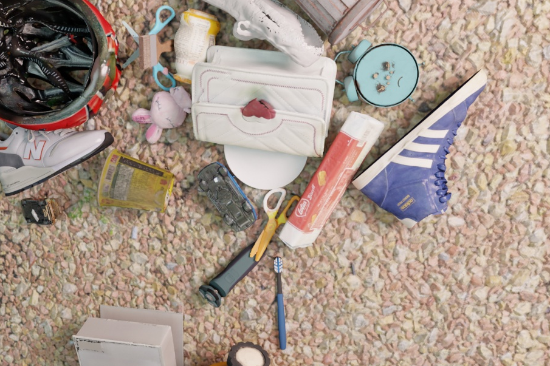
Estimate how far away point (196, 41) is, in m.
0.820
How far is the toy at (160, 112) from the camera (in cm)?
89.6
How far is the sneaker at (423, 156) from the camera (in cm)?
78.4
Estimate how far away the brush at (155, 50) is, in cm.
82.3
